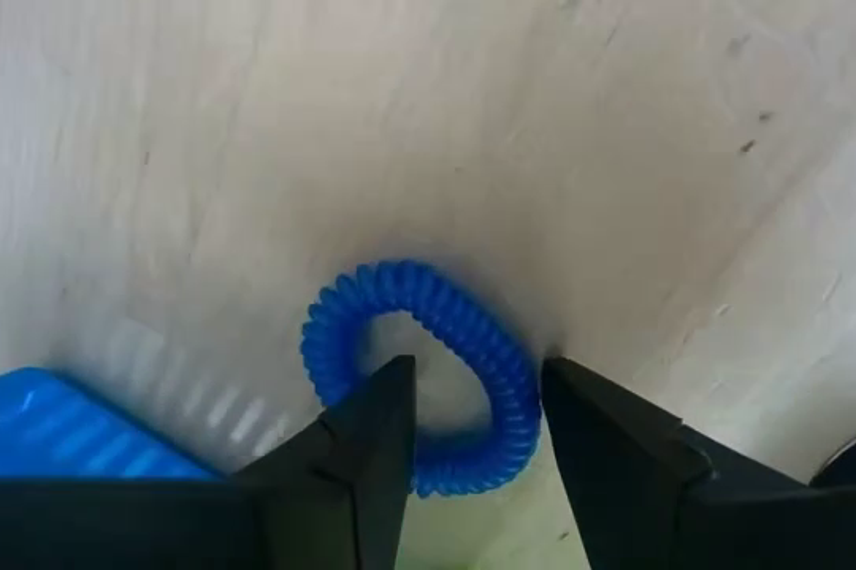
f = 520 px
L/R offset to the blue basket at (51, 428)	left 9 centimeters
